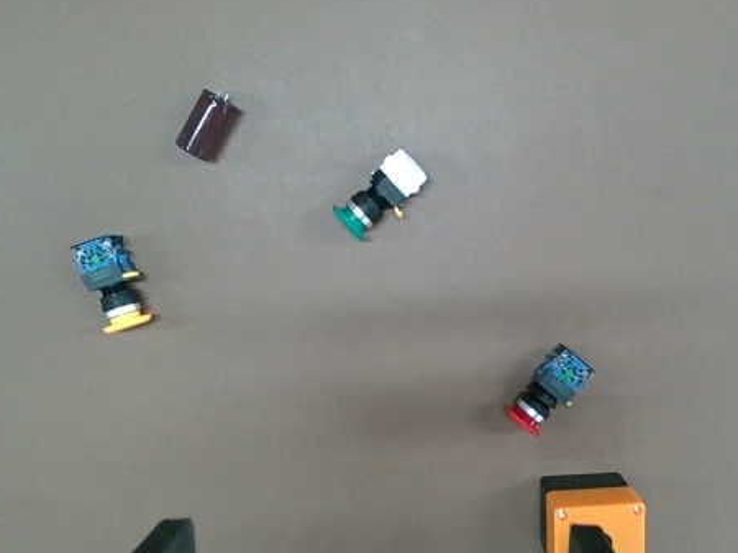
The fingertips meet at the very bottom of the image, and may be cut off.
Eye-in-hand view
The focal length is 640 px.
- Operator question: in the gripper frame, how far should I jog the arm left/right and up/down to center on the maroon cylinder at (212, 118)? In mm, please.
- Move 159mm left and 169mm up.
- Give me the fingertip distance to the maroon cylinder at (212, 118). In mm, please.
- Distance is 433mm.
